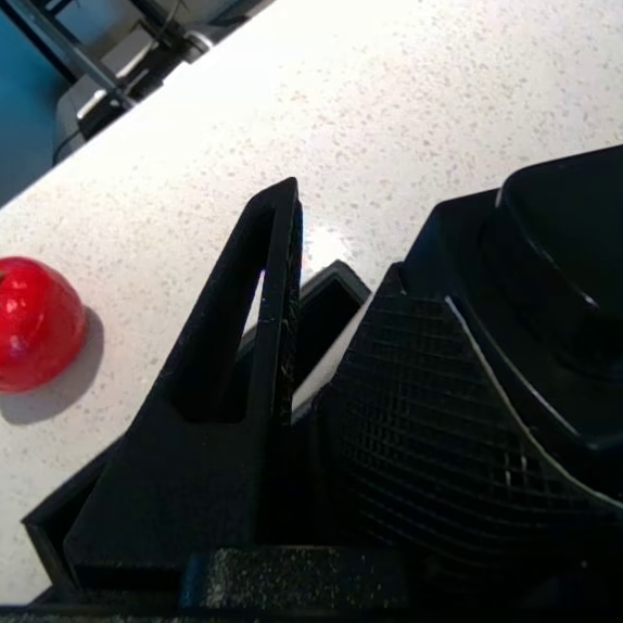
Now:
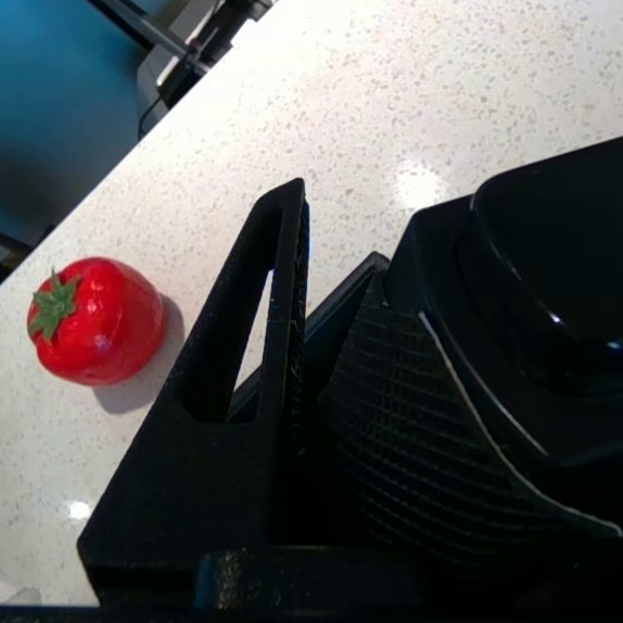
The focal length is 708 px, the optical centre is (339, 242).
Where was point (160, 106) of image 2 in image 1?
[77, 139]
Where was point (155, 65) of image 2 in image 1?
[79, 98]
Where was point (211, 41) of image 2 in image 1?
[141, 80]
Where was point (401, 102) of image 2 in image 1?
[346, 138]
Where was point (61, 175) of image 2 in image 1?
out of view
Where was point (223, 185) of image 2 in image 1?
[159, 201]
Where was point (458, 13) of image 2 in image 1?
[406, 63]
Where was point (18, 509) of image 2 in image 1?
out of view
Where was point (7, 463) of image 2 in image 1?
out of view
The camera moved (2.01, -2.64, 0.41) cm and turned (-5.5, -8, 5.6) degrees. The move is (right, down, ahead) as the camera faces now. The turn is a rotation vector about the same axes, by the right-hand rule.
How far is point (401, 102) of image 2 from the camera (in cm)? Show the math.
In image 1: (346, 138)
Lens distortion: small
Corrected for the turn = (346, 138) rotated by (5.5, 8, -5.6) degrees = (433, 61)
Shift in y = 61 - 102 = -41 px
Pixels from centre = 61 - 242 = -181 px
Depth = (focal length * move down - pixels from centre * move ahead) / shift = (708 * (-2.64) - (-181) * 0.41) / (-41) = (-1869.12 - (-74.21)) / (-41) = -1794.91 / (-41) = 43.8 cm
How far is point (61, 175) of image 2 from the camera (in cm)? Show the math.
In image 1: out of view, so can't triangulate
Depth by eye: about 186.0 cm
